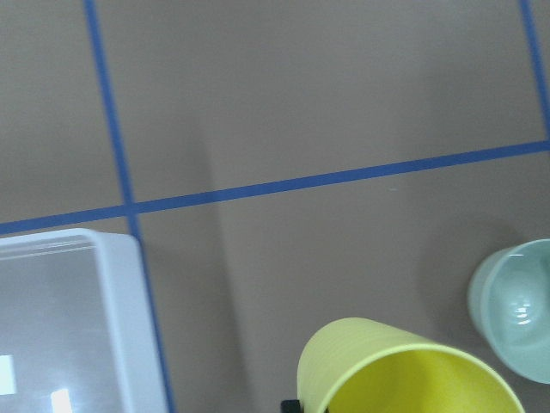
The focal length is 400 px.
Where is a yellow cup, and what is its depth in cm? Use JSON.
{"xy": [362, 365], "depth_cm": 15.1}
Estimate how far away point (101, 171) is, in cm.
36.2
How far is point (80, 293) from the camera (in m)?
0.36
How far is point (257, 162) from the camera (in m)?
0.37
